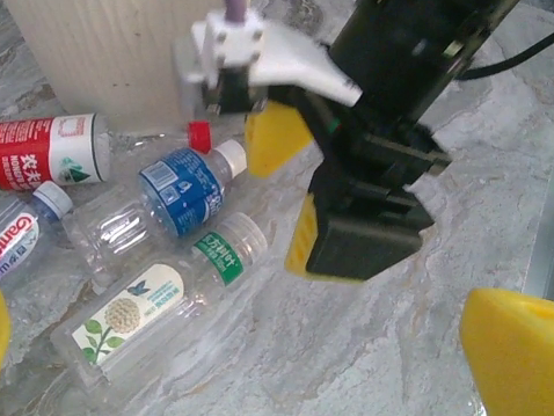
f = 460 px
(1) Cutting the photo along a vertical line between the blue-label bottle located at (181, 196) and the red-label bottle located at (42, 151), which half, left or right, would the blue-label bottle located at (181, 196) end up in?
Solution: right
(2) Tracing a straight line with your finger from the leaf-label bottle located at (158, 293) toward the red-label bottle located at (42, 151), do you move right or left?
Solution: left
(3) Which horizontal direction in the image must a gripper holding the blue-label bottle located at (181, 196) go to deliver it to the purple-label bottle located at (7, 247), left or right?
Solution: left
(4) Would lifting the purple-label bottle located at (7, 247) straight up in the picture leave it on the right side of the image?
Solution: no
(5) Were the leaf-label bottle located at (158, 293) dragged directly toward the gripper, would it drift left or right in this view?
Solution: right
